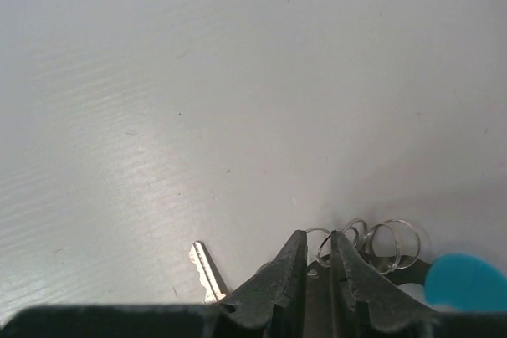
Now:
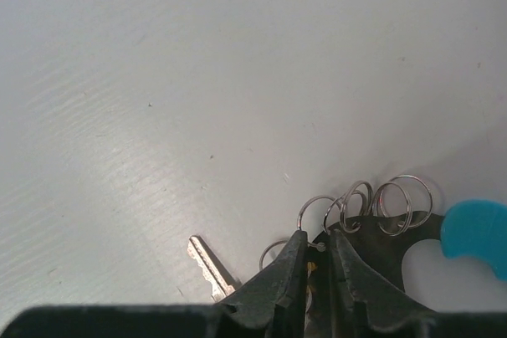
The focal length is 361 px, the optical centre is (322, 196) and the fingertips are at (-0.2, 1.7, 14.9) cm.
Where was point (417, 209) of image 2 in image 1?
[405, 254]
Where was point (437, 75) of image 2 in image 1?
[445, 134]
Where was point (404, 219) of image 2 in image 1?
[393, 261]
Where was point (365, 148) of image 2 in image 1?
[366, 189]
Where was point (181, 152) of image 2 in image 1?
[201, 162]
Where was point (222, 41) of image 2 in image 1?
[258, 68]
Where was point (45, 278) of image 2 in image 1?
[50, 256]
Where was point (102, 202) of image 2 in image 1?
[118, 194]
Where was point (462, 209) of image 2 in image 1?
[448, 260]
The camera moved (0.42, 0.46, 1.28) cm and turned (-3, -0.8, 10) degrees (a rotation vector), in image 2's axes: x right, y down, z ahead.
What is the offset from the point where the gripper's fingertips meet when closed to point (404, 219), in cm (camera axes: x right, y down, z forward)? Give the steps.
Same point in image 1: (393, 261)
Lens distortion: small
With the camera's turn undone = (393, 261) rotated by (3, 0.8, -10) degrees = (406, 228)
Parallax in y = 228 - 219 = 9 px, too small to triangulate
Estimated depth: about 15.8 cm
Right of the camera = (x - centre x) * depth / focal length = (404 - 322) * 15.8 / 361 = 3.6 cm
Down from the camera = (y - centre y) * depth / focal length = (219 - 196) * 15.8 / 361 = 1.0 cm
Offset = (right, down, depth) - fingertips = (3.6, 1.0, 15.8) - (-0.2, 1.7, 14.9) = (3.8, -0.7, 0.9) cm
Between the fingers? maybe
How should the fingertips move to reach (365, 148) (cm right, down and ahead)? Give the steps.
Same point in image 1: (366, 189)
Lens distortion: small
With the camera's turn undone = (366, 189) rotated by (3, 0.8, -10) degrees = (368, 162)
Parallax in y = 162 - 148 = 14 px
Pixels from centre = 162 - 196 = -34 px
Depth = (focal length * move down - pixels from centre * move ahead) / parallax = (361 * 0.46 - (-34) * 1.28) / 14 = (166.06 - (-43.52)) / 14 = 209.58 / 14 = 15.0 cm
Right of the camera = (x - centre x) * depth / focal length = (365 - 322) * 15.0 / 361 = 1.8 cm
Down from the camera = (y - centre y) * depth / focal length = (148 - 196) * 15.0 / 361 = -2.0 cm
Offset = (right, down, depth) - fingertips = (1.8, -2.0, 15.0) - (-0.2, 1.7, 14.9) = (2.0, -3.7, 0.1) cm
Between the fingers? no
